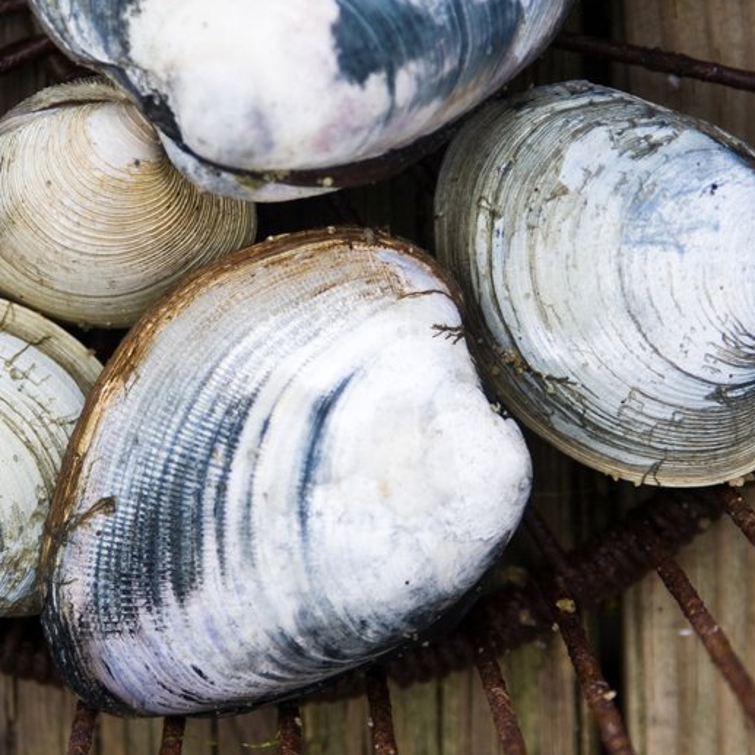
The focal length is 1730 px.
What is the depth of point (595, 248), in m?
0.288
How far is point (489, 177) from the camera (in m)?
0.299
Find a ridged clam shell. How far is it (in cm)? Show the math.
Pixel: (278, 481)
Edge pixels: (78, 691), (453, 282)
Size in the image = sqrt((453 - 78)^2 + (691 - 282)^2) = 555 px
Physical size ≈ 9.1 cm
Depth = focal length * physical size / size in the image = 1730 * 9.1 / 555 = 28.4 cm
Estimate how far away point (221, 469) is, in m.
0.284
